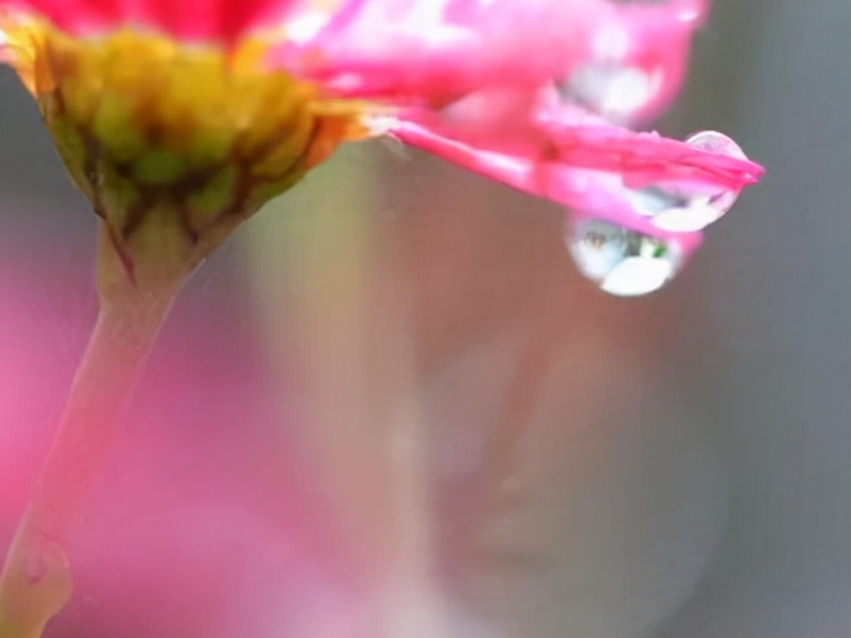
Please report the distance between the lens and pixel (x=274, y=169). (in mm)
Approx. 64 millimetres

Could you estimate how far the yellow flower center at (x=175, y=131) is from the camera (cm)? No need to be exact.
Approx. 6 centimetres

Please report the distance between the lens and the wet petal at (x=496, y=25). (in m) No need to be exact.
Approx. 0.06 metres

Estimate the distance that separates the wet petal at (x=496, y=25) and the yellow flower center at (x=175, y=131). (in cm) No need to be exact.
Approx. 1 centimetre

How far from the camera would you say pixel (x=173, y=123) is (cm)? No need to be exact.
Approx. 6 centimetres

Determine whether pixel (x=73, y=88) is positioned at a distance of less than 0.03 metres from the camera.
No

